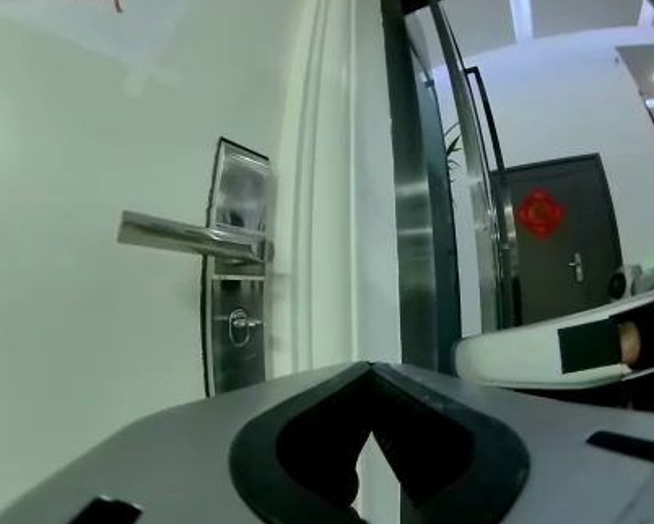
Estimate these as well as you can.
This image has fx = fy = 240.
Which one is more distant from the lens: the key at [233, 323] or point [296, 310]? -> point [296, 310]
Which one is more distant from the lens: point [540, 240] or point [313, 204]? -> point [540, 240]
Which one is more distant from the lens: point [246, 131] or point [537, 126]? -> point [537, 126]
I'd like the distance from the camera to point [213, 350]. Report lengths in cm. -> approx. 23.1 cm
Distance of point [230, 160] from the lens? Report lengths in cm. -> approx. 26.1 cm
